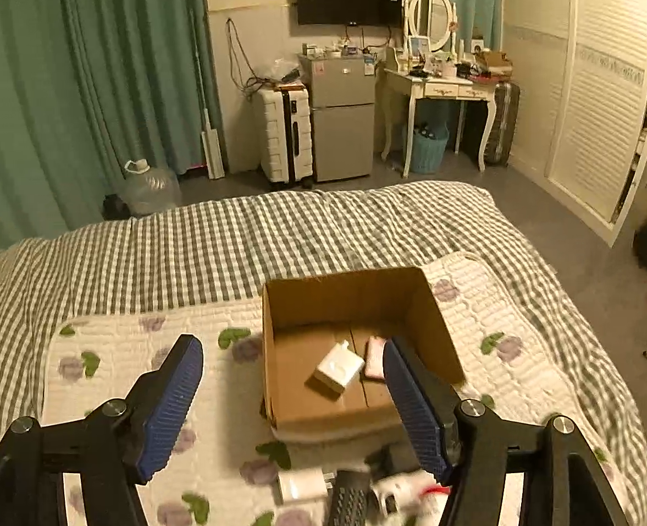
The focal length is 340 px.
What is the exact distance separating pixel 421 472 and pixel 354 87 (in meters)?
1.989

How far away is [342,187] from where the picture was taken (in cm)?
216.6

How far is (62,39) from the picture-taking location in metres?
1.269

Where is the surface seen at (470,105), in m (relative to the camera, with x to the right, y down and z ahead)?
(1.178, -1.212, 2.272)

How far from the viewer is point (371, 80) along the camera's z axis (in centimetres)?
184.8

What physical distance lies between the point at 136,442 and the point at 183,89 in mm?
2369

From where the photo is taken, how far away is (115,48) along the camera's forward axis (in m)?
1.551

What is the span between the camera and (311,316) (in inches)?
19.34

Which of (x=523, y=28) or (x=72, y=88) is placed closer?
(x=72, y=88)

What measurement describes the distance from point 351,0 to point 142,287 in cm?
217.3

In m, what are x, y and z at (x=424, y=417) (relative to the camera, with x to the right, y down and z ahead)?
(0.029, 0.043, 0.084)

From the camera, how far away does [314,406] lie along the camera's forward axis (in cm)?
42.2

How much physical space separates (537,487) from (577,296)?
6.085 feet

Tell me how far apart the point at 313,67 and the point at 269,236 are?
4.868 ft

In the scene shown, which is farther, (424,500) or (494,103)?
(494,103)

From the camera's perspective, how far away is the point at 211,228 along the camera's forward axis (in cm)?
63.1

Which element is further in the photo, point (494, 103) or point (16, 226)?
point (494, 103)

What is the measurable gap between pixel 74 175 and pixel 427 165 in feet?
7.505

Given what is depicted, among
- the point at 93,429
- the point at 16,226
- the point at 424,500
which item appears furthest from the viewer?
the point at 16,226

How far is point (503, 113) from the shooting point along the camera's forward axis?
6.898ft

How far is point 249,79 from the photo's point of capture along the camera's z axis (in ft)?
6.446

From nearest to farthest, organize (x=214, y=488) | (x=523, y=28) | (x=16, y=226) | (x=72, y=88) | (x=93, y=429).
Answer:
(x=93, y=429)
(x=214, y=488)
(x=16, y=226)
(x=72, y=88)
(x=523, y=28)

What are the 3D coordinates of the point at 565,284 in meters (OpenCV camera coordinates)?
(1.296, 0.119, 1.461)
